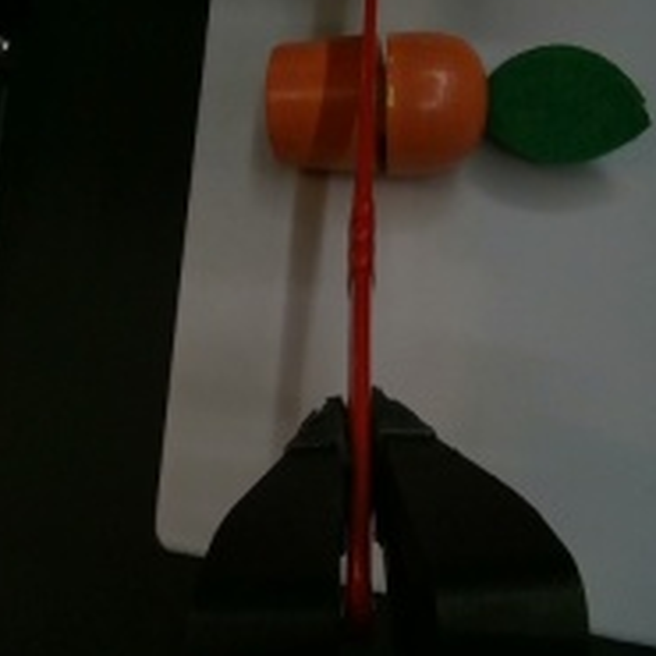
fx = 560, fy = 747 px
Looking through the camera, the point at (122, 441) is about twenty-four centimetres away.
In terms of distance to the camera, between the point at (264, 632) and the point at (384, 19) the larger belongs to the point at (384, 19).
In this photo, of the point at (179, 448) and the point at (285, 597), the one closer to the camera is the point at (285, 597).
